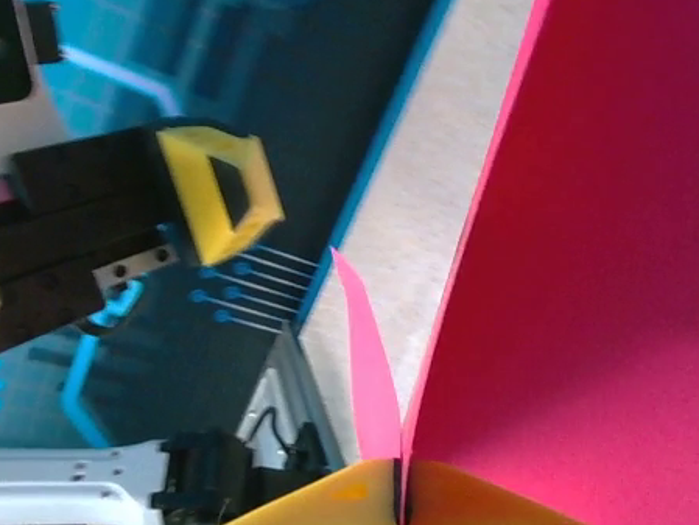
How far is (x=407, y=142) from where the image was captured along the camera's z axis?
675 millimetres

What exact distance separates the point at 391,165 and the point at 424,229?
14.7 centimetres

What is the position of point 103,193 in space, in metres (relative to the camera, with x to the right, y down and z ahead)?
(-0.101, -0.028, 0.260)

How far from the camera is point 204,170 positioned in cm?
23.3

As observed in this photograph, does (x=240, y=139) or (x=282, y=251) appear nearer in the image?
(x=240, y=139)

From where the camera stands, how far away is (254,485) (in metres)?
0.552

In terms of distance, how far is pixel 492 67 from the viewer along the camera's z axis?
0.551 m

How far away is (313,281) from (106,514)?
41.1cm

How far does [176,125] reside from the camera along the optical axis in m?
0.258

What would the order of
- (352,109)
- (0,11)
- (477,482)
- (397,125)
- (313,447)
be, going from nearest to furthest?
(477,482) → (0,11) → (313,447) → (397,125) → (352,109)

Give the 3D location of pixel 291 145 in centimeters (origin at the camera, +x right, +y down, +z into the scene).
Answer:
(-7.3, -15.0, 79.1)

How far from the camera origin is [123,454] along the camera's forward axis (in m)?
0.517

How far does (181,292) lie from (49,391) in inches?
8.41

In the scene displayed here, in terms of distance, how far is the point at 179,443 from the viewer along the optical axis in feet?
1.749

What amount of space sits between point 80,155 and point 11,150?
24 millimetres

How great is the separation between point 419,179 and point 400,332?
16.4cm

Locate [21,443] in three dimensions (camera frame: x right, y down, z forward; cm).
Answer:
(-43.6, 24.1, 83.9)

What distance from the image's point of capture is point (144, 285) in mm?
804

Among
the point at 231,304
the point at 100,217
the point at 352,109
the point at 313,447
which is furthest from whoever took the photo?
the point at 231,304

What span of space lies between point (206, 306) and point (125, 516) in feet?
1.222

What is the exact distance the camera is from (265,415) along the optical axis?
2.690 ft

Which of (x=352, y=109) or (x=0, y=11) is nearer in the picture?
(x=0, y=11)

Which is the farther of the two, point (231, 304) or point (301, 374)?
point (231, 304)
